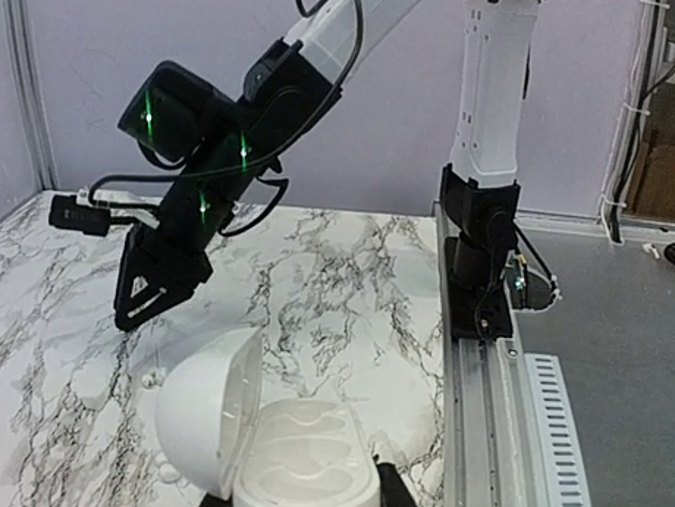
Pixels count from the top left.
[request] Which object has the greater depth, the surface at <617, 184> or the surface at <273, 381>?
A) the surface at <617, 184> B) the surface at <273, 381>
[reply] A) the surface at <617, 184>
[request] So how far is the surface at <292, 216> from the surface at <298, 504>?
A) 1109 mm B) 673 mm
[reply] B) 673 mm
[request] Please report the distance between the lens and the surface at <292, 216>.
A) 3207 mm B) 729 mm C) 6729 mm D) 1529 mm
[reply] B) 729 mm
[request] Estimate the distance that separates the surface at <599, 84> and the surface at <273, 381>.
A) 605 mm B) 160 mm C) 83 mm D) 311 mm
[reply] A) 605 mm
[request] So how far away from us is the surface at <55, 147> in this picture?
A) 568 mm B) 1206 mm C) 828 mm D) 1756 mm
[reply] C) 828 mm
[request] Compute the depth of the surface at <298, 504> in camera coordinates.
A) 65 mm B) 7 mm C) 15 mm D) 31 mm
[reply] A) 65 mm
